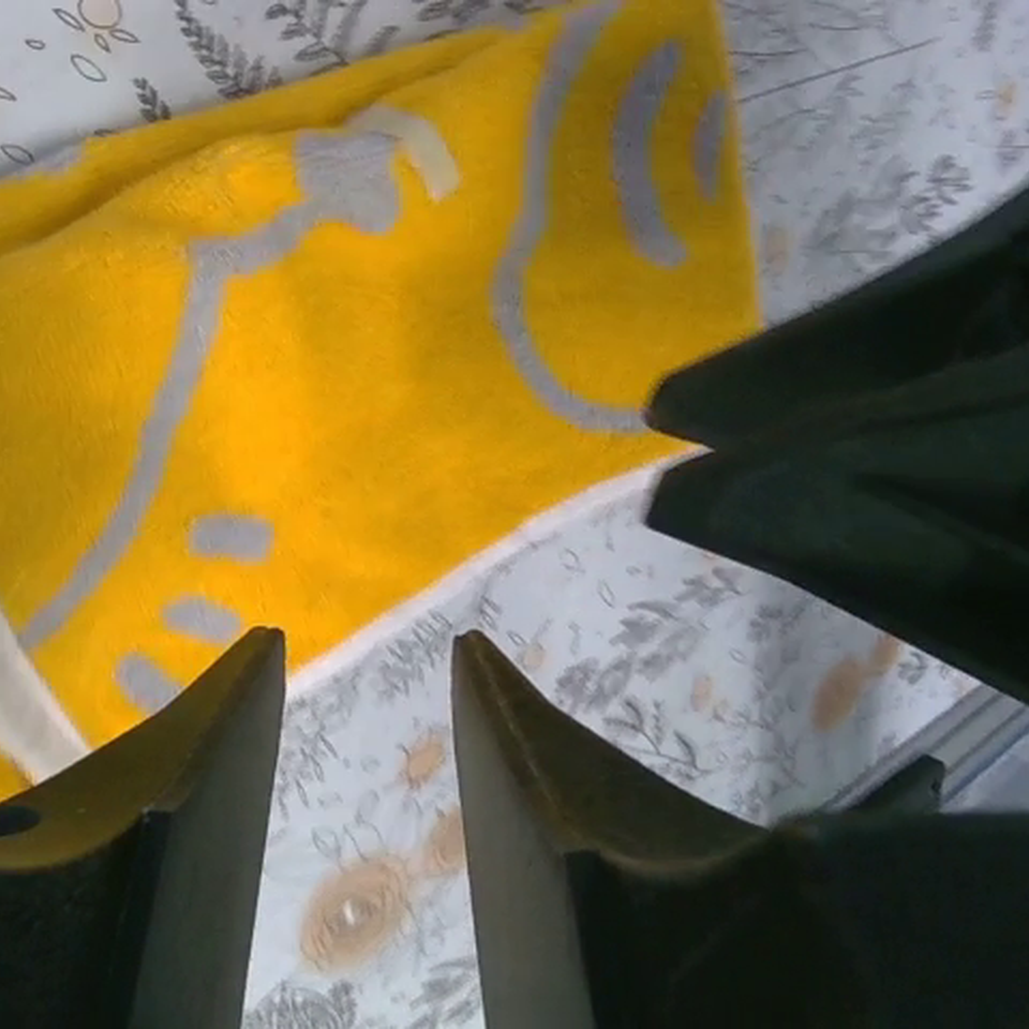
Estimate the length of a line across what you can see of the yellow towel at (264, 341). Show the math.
Real size ≈ 12.4 cm
Opposite edges: (160, 122), (392, 608)
Size in pixels = √((392 - 160)² + (608 - 122)²) = 539 px
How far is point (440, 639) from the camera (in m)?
0.273
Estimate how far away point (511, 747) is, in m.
0.093
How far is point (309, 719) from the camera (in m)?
0.254
